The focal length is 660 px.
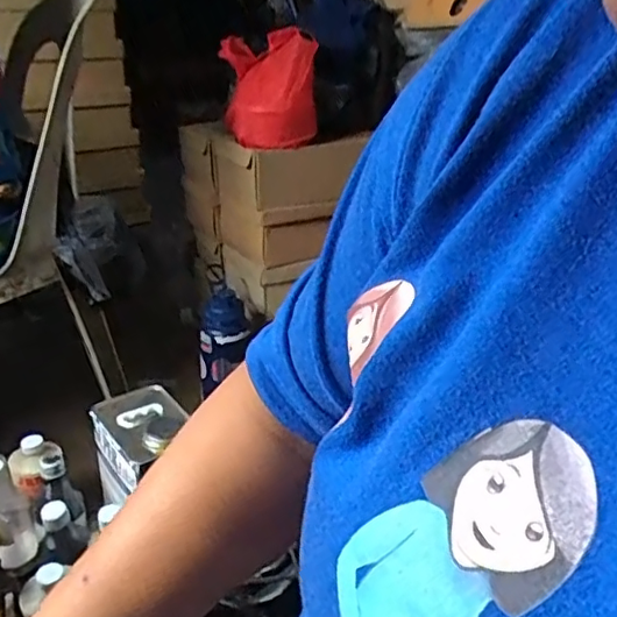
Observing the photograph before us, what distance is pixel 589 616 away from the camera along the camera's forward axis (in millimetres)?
151

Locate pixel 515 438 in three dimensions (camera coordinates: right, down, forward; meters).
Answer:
(0.056, 0.035, 0.178)

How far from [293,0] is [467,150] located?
2484 mm

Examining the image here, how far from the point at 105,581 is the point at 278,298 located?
0.89m

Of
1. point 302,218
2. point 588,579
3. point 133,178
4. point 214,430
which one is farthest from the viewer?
point 133,178

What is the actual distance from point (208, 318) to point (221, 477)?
0.74 meters

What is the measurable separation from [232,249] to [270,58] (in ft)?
1.16

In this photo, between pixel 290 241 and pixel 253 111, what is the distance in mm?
231

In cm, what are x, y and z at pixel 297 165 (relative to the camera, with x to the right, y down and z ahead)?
(-1.9, -25.0, 115.3)

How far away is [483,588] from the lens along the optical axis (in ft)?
0.55

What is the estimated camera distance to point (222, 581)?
0.36 m

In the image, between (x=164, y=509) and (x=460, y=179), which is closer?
(x=460, y=179)

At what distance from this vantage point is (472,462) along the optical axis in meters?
0.18

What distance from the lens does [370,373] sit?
0.705 feet

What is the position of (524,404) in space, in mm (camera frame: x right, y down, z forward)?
(59, 26, 179)

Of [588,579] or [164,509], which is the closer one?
[588,579]

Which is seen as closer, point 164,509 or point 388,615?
point 388,615

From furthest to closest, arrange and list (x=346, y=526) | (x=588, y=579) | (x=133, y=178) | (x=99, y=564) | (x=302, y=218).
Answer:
1. (x=133, y=178)
2. (x=302, y=218)
3. (x=99, y=564)
4. (x=346, y=526)
5. (x=588, y=579)

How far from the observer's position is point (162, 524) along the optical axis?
337 millimetres

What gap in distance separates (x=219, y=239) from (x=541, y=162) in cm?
113.5

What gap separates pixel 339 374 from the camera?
308mm

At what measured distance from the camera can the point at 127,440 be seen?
2.837 ft

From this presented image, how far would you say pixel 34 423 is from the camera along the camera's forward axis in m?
1.58
